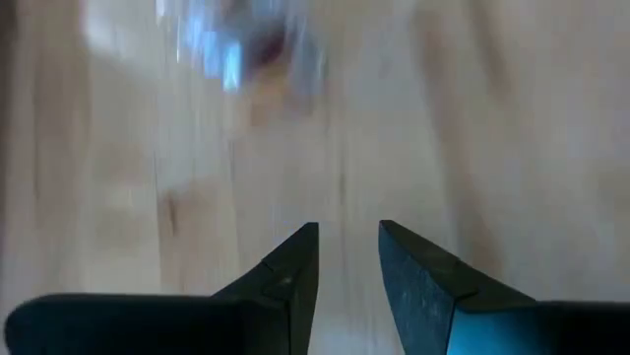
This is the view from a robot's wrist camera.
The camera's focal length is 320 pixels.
Which is further off, pixel (306, 265) or pixel (195, 55)? pixel (195, 55)
Tell me the distance from the camera to pixel (615, 167). I need it in cm. ~9.9cm
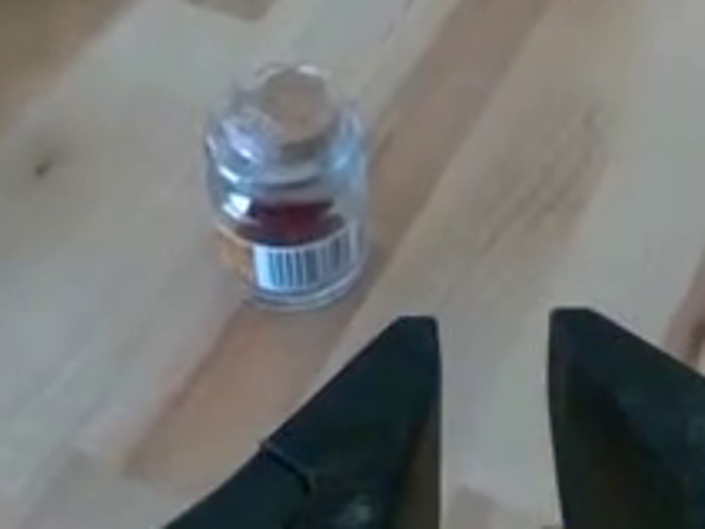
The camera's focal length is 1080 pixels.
Tell me the distance from the camera to pixel (693, 221). I need it in cm. ~31.0cm
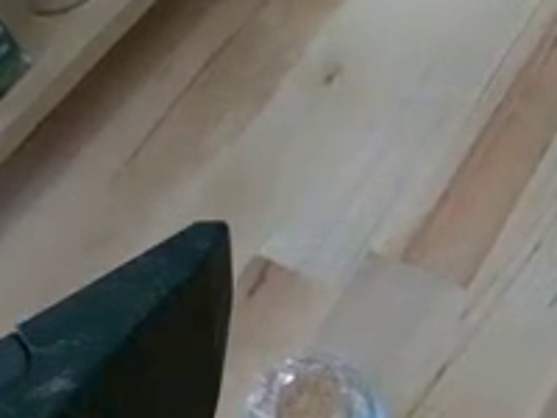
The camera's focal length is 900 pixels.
Tell me the distance from the camera to pixel (115, 51). I need it in cm. ~47.9cm
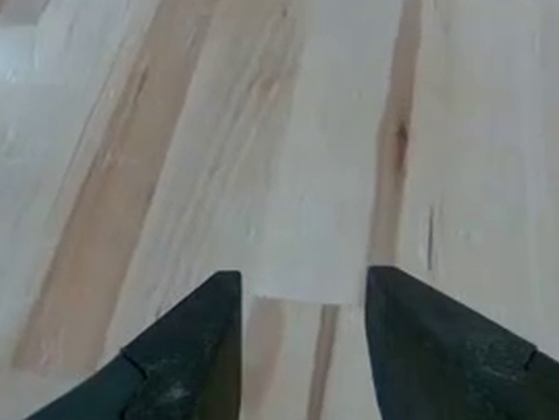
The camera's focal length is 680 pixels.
Tell me the distance from the camera to pixel (13, 82). I need it in cm. ~28.9cm
